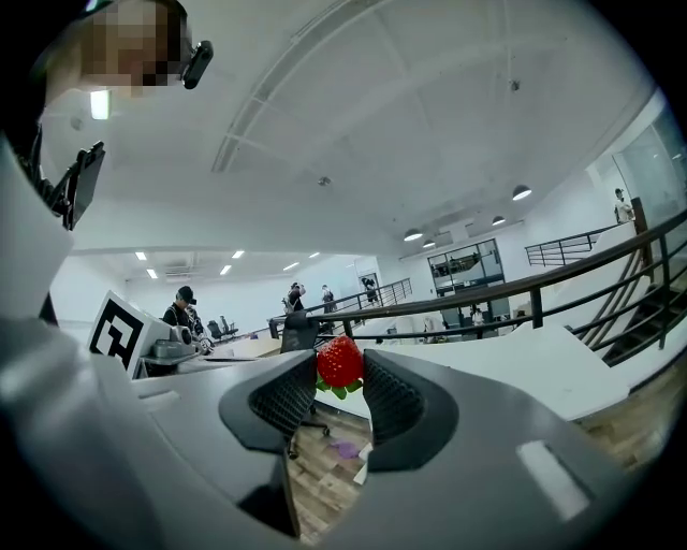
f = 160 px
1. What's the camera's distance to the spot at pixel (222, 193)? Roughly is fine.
7 feet
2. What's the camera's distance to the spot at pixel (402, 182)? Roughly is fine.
12 feet
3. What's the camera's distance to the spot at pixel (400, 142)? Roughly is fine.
8 feet
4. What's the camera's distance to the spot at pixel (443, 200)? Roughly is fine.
15 feet
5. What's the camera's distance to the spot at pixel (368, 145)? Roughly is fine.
8 feet
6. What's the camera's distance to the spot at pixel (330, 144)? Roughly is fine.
8 feet
